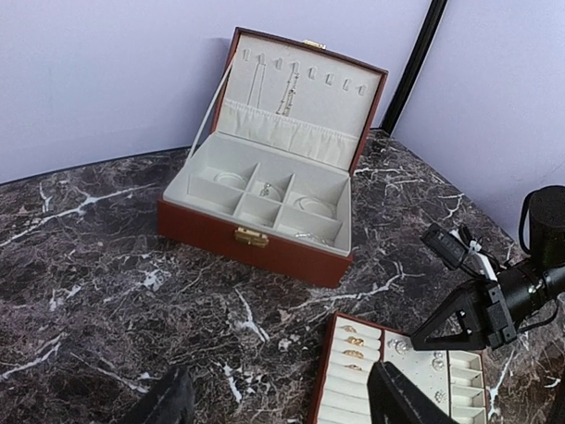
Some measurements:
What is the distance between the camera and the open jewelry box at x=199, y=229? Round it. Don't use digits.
thirty-six centimetres
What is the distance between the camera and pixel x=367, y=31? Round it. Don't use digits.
sixty-two centimetres
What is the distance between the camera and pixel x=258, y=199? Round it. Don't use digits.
forty-two centimetres
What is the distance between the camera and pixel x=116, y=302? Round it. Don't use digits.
twenty-nine centimetres
